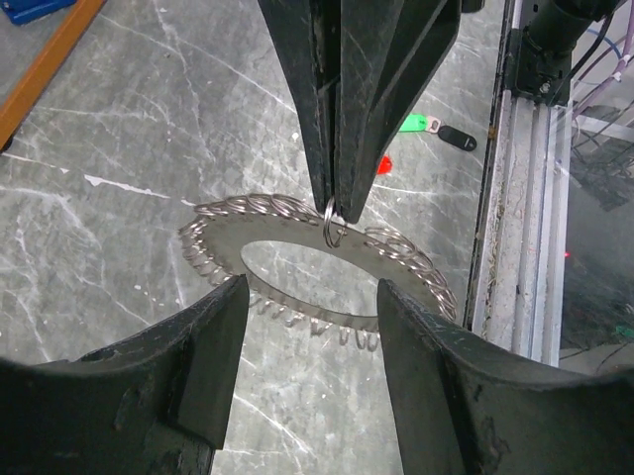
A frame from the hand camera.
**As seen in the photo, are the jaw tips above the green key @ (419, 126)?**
no

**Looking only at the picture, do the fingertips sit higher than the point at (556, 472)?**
yes

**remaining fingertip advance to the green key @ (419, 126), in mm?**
325

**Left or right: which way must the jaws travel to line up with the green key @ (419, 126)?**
right

